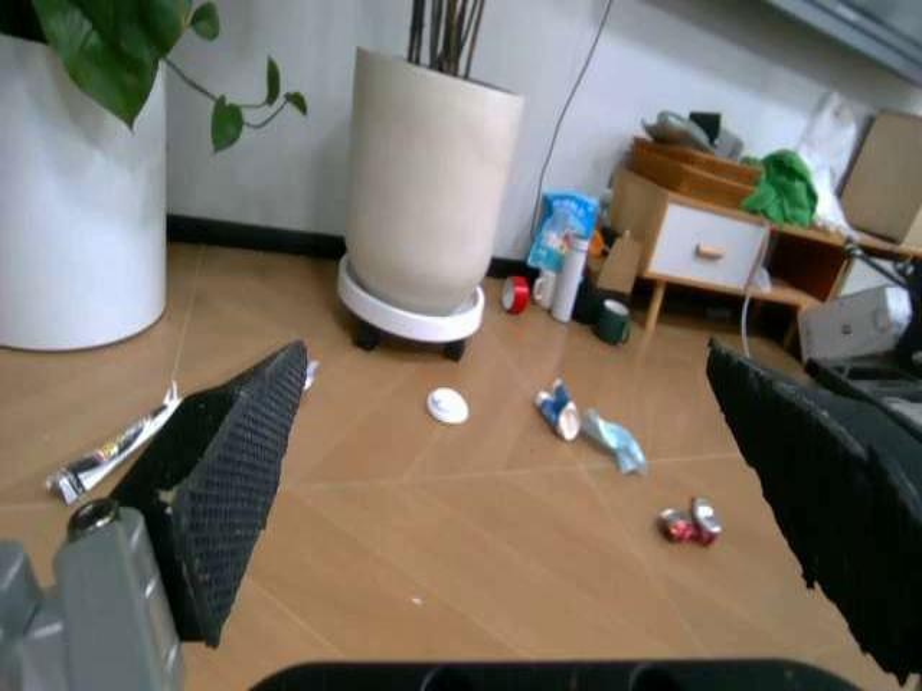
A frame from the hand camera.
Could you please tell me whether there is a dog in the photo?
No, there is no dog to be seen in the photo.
From this photo, how wide is the white disc seen at (448, 408)?
Approximately 0.096 m
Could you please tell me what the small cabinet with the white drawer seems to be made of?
It seems to be made of wood, with a white-fronted drawer.
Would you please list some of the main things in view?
In view are two large pale planters, a small cabinet, a crushed red and silver can, a round white object, a dark green mug, a white bottle, a blue packet and some wrappers or litter on the floor.
